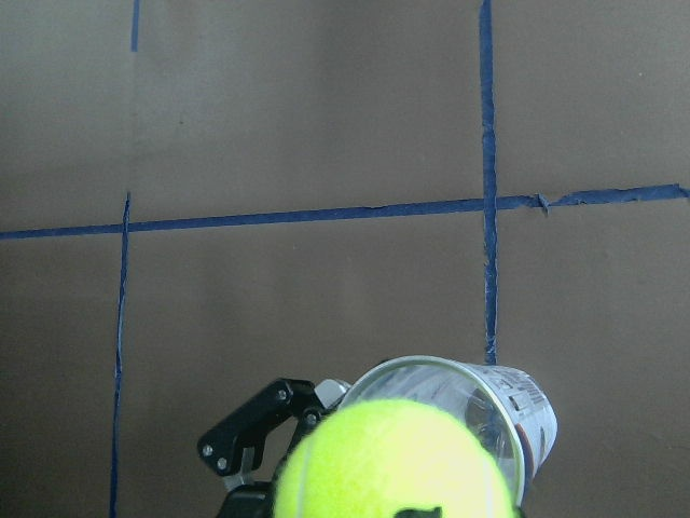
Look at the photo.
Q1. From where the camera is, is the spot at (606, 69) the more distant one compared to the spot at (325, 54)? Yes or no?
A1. no

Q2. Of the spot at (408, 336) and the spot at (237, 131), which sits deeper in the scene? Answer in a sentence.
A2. From the camera's viewpoint, the farther of the spot at (408, 336) and the spot at (237, 131) is the spot at (237, 131).

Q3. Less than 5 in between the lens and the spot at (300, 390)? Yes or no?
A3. no

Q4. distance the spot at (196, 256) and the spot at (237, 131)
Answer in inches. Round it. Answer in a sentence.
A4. The direct distance between the spot at (196, 256) and the spot at (237, 131) works out to 5 in.

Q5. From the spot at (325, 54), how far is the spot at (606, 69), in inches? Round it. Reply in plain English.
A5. Straight-line distance, the spot at (325, 54) to the spot at (606, 69): 9 in.

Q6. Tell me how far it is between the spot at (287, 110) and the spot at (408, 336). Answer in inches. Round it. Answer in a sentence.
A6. From the spot at (287, 110) to the spot at (408, 336) it is 10 in.

